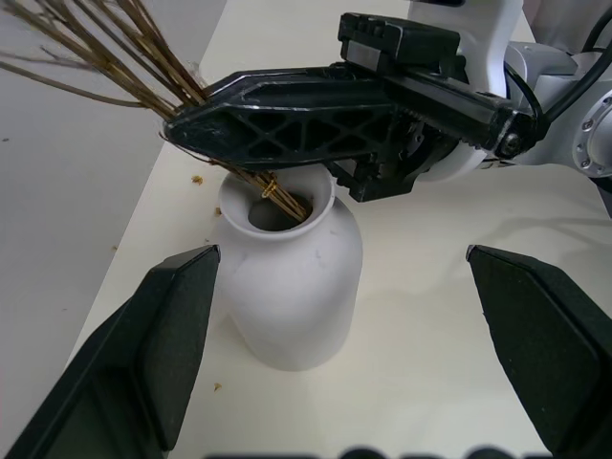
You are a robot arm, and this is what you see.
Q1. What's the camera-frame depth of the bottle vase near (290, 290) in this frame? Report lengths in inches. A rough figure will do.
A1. 6 in.

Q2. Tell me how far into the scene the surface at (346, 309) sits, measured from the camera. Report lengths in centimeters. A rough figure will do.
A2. 19 cm.

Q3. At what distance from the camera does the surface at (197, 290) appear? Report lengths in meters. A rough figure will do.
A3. 0.08 m.

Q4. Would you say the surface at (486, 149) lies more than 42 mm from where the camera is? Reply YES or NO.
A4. YES.

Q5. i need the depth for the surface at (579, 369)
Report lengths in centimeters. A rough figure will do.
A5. 6 cm.

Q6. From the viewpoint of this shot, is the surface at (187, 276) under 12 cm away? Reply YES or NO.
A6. YES.

